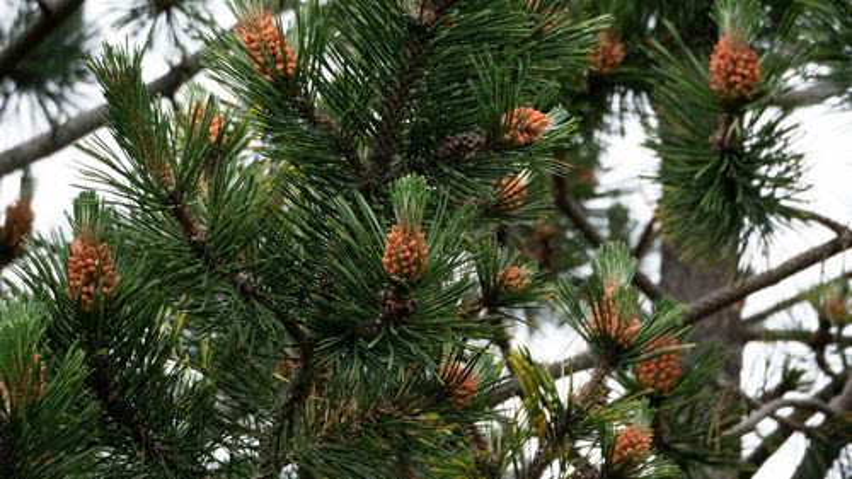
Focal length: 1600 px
Tell me how far into the scene the pine branch located at x=132, y=416 sits, measured from the camera. Use cm. Tell me briefly.

The camera is separated from the pine branch located at x=132, y=416 by 91.7 cm.

Tell me how far into the scene the reddish brown pine cone located at x=91, y=271 sits, measured from the camera. Use cm. Tell me briefly.

The camera is separated from the reddish brown pine cone located at x=91, y=271 by 88.1 cm.

Tell me how far into the scene the bare branch located at x=595, y=234 sits, measured from the camera. Use cm. Tell me briefly.

The camera is separated from the bare branch located at x=595, y=234 by 178.4 cm.

Tell me how far into the scene the spot at pixel x=374, y=353 sits, measured from the camera. Use cm. Tell me briefly.

The camera is separated from the spot at pixel x=374, y=353 by 88.6 cm.

Tell me how far into the scene the spot at pixel x=779, y=137 sits, measured from the camera. Use cm. Tell me briefly.

The camera is separated from the spot at pixel x=779, y=137 by 135.9 cm.

Tell me how far into the scene the spot at pixel x=5, y=367 sits, measured from the camera. Use cm. Tell me briefly.

The camera is separated from the spot at pixel x=5, y=367 by 79.8 cm.

